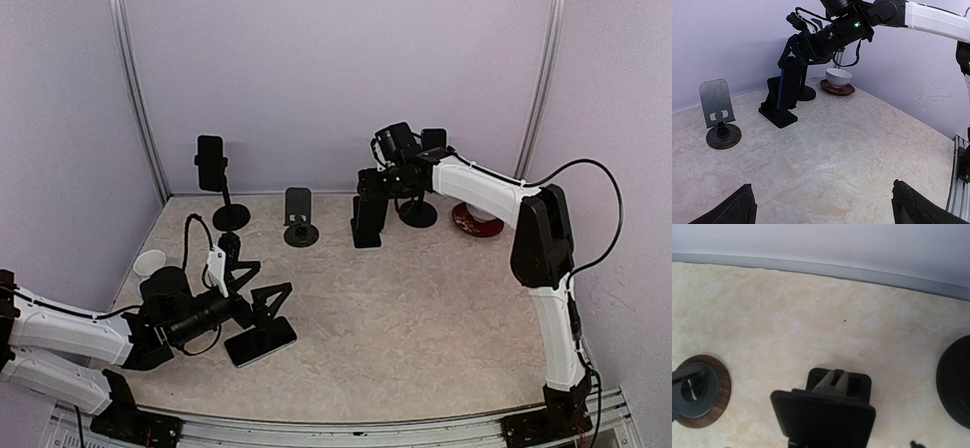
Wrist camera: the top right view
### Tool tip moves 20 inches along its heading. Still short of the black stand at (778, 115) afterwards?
No

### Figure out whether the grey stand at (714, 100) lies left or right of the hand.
Left

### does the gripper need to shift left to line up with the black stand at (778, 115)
Yes

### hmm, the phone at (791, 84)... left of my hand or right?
Left

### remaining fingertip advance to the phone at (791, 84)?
13.0 inches

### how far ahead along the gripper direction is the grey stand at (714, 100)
8.8 inches

